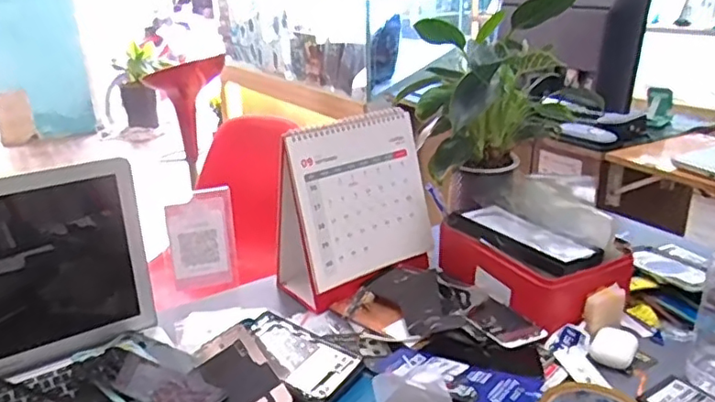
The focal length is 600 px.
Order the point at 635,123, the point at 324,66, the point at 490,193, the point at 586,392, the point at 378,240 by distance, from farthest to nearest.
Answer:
1. the point at 324,66
2. the point at 635,123
3. the point at 490,193
4. the point at 378,240
5. the point at 586,392

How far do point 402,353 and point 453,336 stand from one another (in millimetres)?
77

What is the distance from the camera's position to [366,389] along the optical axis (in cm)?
58.8

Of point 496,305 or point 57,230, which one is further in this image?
point 57,230

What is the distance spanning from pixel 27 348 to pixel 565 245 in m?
0.671

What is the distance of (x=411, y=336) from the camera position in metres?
0.675

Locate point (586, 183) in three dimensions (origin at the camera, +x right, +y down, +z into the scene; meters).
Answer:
(0.319, -0.024, 0.840)

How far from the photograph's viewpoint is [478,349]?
0.684 meters

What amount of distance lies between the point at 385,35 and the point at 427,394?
1981 mm

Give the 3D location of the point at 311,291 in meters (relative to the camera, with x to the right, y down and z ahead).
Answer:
(-0.061, 0.119, 0.784)

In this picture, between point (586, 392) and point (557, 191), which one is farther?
point (557, 191)

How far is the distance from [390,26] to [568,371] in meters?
1.893

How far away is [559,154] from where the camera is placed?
1592mm

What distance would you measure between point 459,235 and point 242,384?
1.108ft

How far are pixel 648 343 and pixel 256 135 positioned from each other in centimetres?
116.1

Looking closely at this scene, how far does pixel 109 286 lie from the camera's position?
79.3 cm

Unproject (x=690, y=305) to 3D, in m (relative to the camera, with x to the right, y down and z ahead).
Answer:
(0.396, 0.124, 0.715)

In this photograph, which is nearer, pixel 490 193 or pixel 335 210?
pixel 335 210

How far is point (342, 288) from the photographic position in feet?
2.561

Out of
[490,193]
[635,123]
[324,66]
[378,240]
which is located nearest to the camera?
[378,240]

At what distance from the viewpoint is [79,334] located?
69.7 centimetres

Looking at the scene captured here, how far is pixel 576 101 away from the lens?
1.598 meters

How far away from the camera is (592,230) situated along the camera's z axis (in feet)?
2.562
